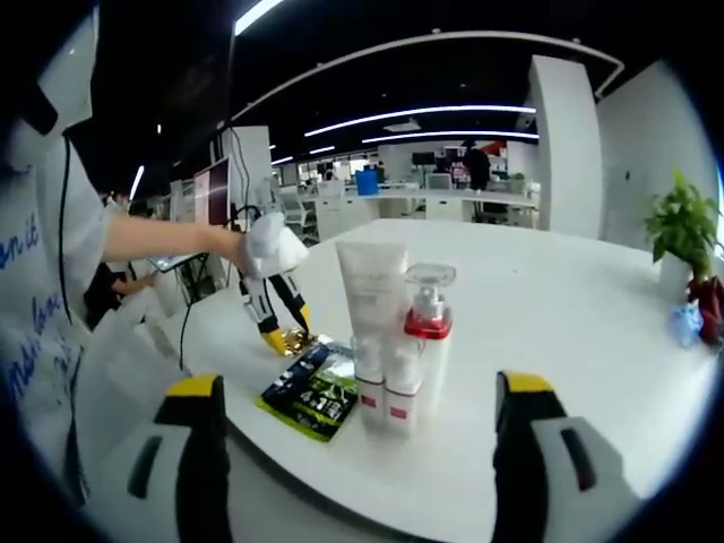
Operator: How do the spot at [384, 441] and the spot at [250, 120] compare, which is closer to the camera?
Robot: The spot at [384, 441].
Operator: Estimate depth: the tube at [372, 296]. [inches]
Robot: Approx. 7.5 inches.
Operator: So is the spot at [244, 410] further from the camera than 20 inches, would you say?
Robot: Nope.
Operator: What's the depth of the spot at [338, 231] in this frame? [inches]
Robot: Approx. 122.6 inches.
Operator: How far back from the spot at [350, 283] is the spot at [317, 204] along the optical axis? [inches]
Robot: Approx. 115.4 inches.
Operator: Kindly provide the distance between the spot at [384, 441] and the tube at [372, 296]. [inches]
Robot: Approx. 6.0 inches.
Operator: Give me the direct distance from the spot at [250, 120] to the spot at [293, 336]. [inches]
Robot: Approx. 204.6 inches.
Operator: The spot at [293, 336] is less than 30 inches from camera, true?
Robot: Yep.
